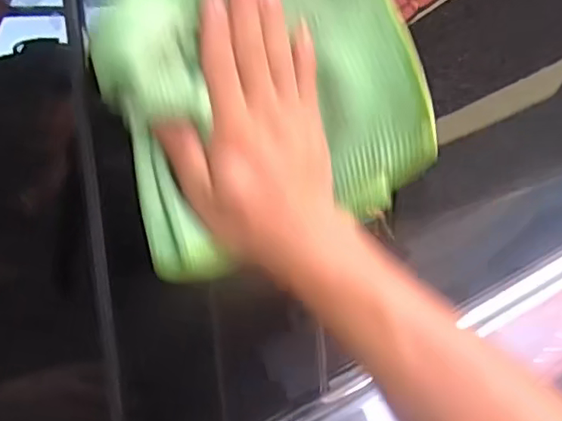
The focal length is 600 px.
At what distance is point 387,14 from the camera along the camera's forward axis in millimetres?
387

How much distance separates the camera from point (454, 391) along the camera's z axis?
32.3 cm

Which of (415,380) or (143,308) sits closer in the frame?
(415,380)

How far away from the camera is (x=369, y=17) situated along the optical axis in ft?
1.274

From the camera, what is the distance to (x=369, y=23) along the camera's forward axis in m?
0.389

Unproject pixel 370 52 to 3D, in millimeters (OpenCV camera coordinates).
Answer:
(59, -105, 395)

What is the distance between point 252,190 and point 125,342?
492 mm

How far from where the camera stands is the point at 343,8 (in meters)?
0.387

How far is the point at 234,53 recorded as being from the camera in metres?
0.353

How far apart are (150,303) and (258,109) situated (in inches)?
19.40

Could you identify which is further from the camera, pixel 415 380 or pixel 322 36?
pixel 322 36

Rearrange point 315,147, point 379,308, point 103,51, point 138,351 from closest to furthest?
1. point 103,51
2. point 379,308
3. point 315,147
4. point 138,351

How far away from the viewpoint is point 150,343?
2.565 feet

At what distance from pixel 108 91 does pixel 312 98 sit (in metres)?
0.137

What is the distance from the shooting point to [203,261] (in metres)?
0.366

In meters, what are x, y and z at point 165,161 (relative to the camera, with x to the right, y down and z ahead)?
(-0.070, -0.030, 0.358)

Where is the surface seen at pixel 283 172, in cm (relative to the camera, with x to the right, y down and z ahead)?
(0.1, -2.3, 35.2)

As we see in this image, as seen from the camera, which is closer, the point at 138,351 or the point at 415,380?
the point at 415,380

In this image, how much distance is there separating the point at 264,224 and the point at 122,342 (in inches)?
18.98

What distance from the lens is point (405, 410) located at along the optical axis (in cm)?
33.6

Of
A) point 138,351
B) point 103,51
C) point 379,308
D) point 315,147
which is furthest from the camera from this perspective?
point 138,351

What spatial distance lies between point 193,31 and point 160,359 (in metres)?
0.546

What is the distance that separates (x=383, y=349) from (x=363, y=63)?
0.607ft
